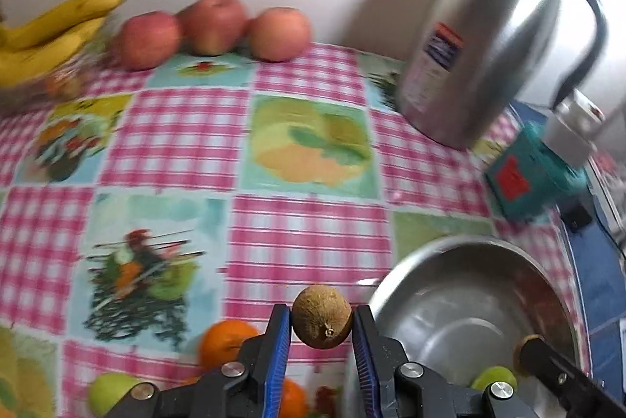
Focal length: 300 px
Would a 0.04 meters slot accommodate the brown kiwi at <322, 316> widthwise?
Options: No | Yes
Yes
How far away does the green fruit at <496, 373> sit from the point where this was shot?
Options: 0.17 meters | 0.09 meters
0.17 meters
